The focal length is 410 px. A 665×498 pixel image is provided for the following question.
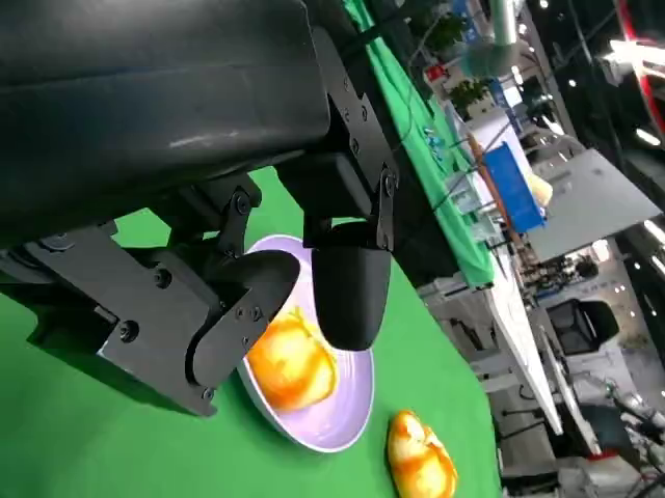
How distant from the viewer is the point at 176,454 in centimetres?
23.4

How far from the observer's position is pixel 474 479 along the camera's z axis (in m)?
0.612

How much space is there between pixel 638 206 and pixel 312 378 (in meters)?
1.361

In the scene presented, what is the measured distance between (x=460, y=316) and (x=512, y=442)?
1154 mm

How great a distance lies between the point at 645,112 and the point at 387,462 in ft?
17.805

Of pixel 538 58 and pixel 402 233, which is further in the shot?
pixel 538 58

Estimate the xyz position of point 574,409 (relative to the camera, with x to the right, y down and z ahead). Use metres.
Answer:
(1.422, 0.963, 2.442)

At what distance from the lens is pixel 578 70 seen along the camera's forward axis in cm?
442.2

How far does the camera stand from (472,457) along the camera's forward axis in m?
0.642

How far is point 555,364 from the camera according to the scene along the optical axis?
2.221m

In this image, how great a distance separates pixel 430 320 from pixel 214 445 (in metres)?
0.543

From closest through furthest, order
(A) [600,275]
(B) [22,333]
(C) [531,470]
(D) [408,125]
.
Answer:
1. (B) [22,333]
2. (D) [408,125]
3. (C) [531,470]
4. (A) [600,275]

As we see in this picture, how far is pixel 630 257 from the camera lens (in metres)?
4.042

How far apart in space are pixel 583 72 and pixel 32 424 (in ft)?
17.964

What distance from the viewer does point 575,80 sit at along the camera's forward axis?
175.80 inches

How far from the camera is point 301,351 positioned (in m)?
0.296

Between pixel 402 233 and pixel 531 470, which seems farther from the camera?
pixel 531 470

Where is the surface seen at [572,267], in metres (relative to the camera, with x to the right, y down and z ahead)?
(2.440, 0.174, 4.243)

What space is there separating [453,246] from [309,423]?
0.756 m

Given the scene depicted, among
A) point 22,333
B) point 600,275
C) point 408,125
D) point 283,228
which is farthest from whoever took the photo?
point 600,275

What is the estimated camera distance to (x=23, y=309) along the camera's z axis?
0.649ft

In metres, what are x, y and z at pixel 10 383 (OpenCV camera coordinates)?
(-0.147, 0.060, 0.182)

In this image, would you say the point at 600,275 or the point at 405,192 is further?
the point at 600,275
